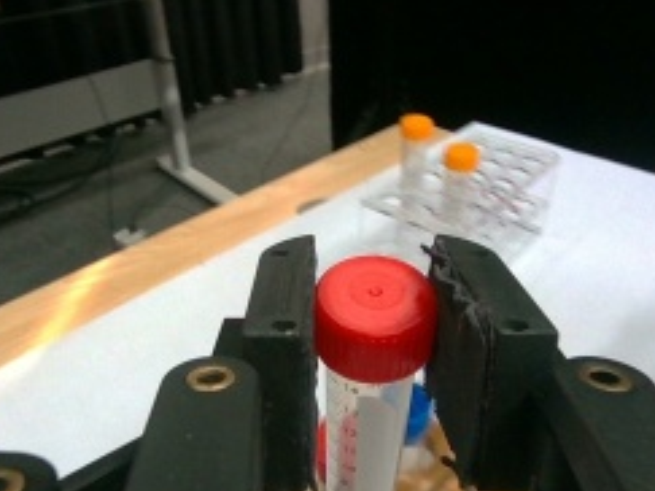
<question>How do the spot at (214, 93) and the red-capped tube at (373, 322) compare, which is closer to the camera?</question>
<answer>red-capped tube at (373, 322)</answer>
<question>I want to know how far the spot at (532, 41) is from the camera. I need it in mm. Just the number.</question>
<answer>1125</answer>
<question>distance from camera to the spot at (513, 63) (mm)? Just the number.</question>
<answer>1176</answer>
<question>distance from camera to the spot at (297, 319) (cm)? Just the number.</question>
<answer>7.7</answer>
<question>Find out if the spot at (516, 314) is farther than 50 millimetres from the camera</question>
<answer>Yes</answer>
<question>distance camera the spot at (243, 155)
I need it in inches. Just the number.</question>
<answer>85.5</answer>
